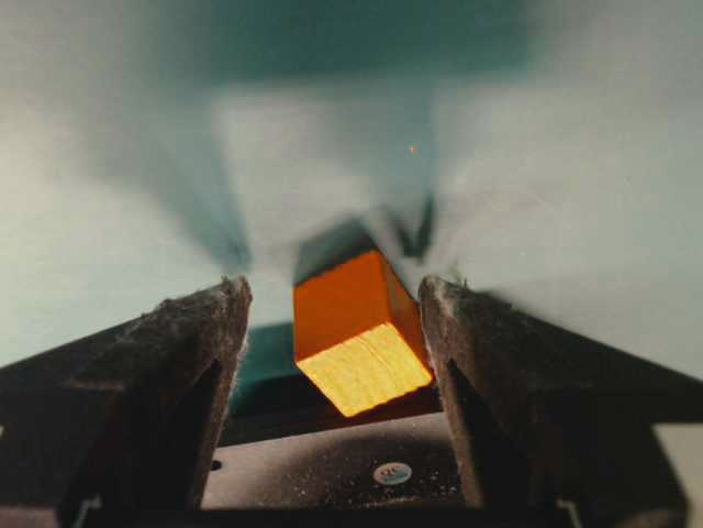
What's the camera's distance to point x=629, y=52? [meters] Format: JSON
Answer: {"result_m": 0.158}
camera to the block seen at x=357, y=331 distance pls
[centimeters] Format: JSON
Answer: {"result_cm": 16.8}
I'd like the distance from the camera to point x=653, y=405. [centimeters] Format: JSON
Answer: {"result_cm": 8.6}
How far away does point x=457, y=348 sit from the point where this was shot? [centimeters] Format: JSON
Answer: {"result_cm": 14.0}
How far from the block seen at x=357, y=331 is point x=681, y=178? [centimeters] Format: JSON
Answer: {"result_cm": 9.2}
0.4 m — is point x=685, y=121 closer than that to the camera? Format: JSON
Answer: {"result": true}
